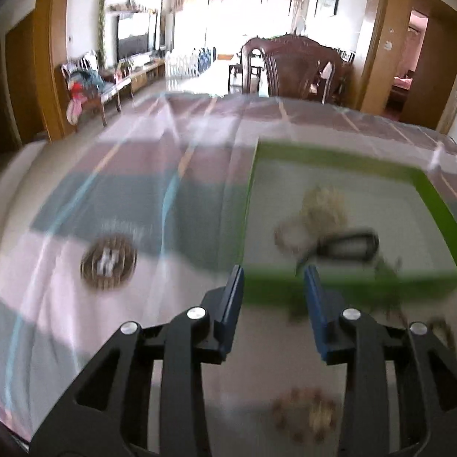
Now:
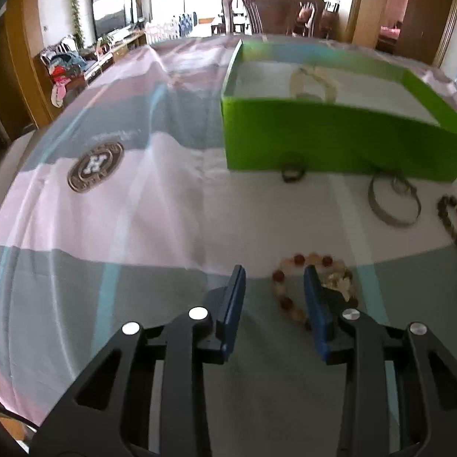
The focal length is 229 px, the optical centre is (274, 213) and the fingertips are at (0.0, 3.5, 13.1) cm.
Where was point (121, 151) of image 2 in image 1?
[133, 258]
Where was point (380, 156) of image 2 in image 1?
[380, 288]
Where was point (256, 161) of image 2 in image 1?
[264, 297]
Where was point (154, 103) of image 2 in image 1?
[166, 199]
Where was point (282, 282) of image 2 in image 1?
[280, 410]
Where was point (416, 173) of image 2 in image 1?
[412, 295]
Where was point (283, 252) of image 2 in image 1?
[282, 388]
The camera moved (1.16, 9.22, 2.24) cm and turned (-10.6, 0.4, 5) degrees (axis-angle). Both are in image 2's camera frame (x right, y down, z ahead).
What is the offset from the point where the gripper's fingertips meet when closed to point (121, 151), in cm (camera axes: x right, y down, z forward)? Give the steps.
In image 1: (133, 258)
Lens distortion: too large to triangulate
Depth by eye ≈ 21.4 cm
Right of the camera ≈ -17.7 cm
Down from the camera ≈ -7.1 cm
From the fingertips = (right, down, depth) − fingertips = (-17.7, -7.1, 21.4) − (0.0, 3.5, 13.1) = (-17.7, -10.6, 8.3) cm
Between the fingers? no
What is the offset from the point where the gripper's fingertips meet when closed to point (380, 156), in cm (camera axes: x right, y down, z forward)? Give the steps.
In image 1: (380, 288)
Lens distortion: too large to triangulate
Depth by eye ≈ 19.2 cm
Right of the camera ≈ 9.9 cm
Down from the camera ≈ -5.3 cm
From the fingertips = (right, down, depth) − fingertips = (9.9, -5.3, 19.2) − (0.0, 3.5, 13.1) = (9.9, -8.8, 6.1) cm
Between the fingers? no
